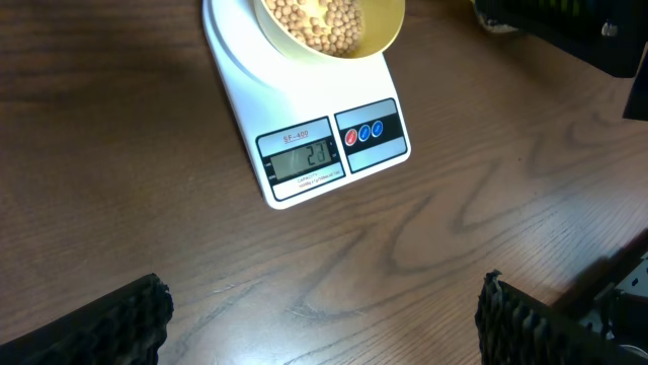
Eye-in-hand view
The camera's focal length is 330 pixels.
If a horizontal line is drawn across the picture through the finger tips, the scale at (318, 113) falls above it.
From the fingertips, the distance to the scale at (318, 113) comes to 20.9cm.
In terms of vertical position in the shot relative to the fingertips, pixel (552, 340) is further down.
